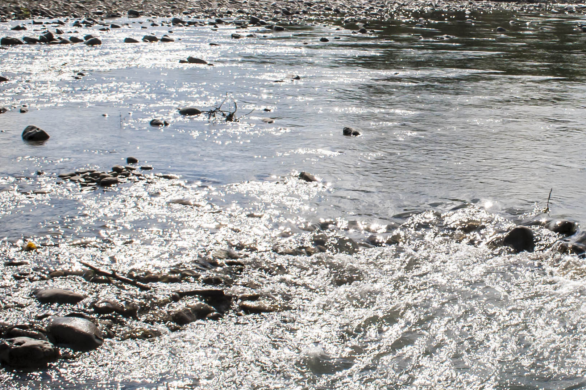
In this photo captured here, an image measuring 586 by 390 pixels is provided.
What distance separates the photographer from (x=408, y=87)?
47.1 ft

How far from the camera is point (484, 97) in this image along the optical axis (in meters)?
13.2

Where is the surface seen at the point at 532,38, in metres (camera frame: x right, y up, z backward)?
(8.68, 5.75, -24.87)

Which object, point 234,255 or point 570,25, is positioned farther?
point 570,25

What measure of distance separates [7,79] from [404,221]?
1070 cm

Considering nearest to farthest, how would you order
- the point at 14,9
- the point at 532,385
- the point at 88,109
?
the point at 532,385 < the point at 88,109 < the point at 14,9

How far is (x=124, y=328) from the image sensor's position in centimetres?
487

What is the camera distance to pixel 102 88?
46.0ft

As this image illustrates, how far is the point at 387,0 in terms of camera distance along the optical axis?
144 feet

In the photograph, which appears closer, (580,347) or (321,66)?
(580,347)

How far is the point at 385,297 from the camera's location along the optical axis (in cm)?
508

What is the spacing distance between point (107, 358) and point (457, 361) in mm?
2018

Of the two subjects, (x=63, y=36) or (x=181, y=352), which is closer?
(x=181, y=352)

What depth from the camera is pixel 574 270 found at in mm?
5387

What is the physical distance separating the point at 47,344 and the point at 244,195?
3.17 metres

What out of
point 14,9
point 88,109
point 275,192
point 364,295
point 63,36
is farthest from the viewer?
point 14,9

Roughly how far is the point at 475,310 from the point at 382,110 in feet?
24.5

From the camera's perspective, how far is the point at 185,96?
13269 mm

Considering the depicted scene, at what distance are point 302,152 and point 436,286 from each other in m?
4.33

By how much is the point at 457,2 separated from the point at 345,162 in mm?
39951

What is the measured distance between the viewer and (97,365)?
447 centimetres

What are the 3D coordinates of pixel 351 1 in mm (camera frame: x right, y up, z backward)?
(3408, 11266, -41323)

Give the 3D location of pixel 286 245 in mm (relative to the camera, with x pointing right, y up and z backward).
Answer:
(-24, -408, -6128)
